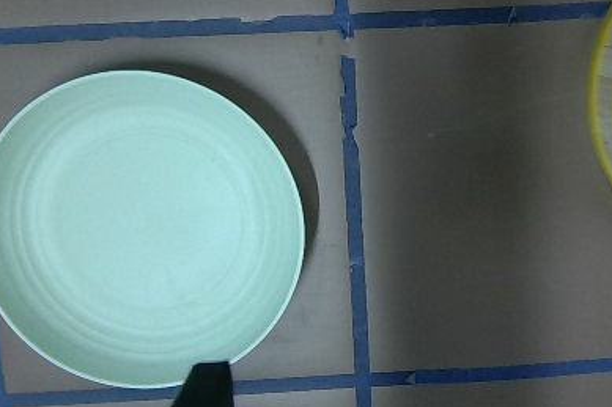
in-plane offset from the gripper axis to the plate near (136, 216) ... 18.0 cm left, 4.0 cm down
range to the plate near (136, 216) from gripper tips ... 35.5 cm
